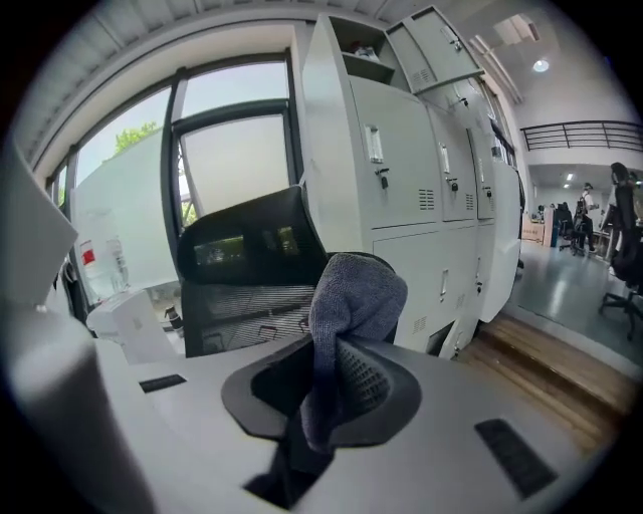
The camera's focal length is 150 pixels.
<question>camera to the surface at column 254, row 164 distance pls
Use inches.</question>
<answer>39.8 inches.</answer>
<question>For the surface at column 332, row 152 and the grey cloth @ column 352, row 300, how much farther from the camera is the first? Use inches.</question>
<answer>13.7 inches.</answer>
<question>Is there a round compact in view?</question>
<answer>No.</answer>
